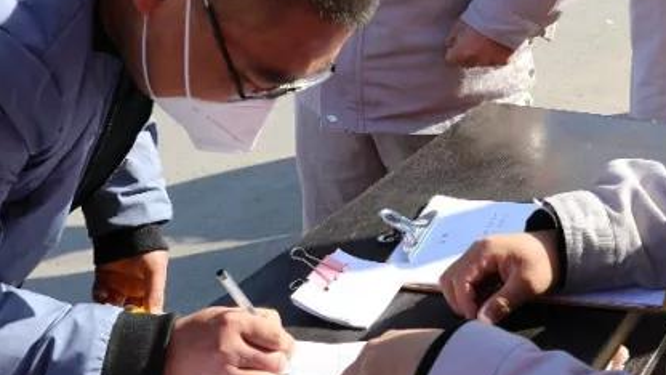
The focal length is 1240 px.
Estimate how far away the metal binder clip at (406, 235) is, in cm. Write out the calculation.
Opposite edges: (378, 216), (433, 216)
Physical span ~ 9.1 cm
Span in the image = 433 - 378 = 55 px
Distance = focal length * physical span / span in the image = 1240 * 9.1 / 55 = 205.2 cm
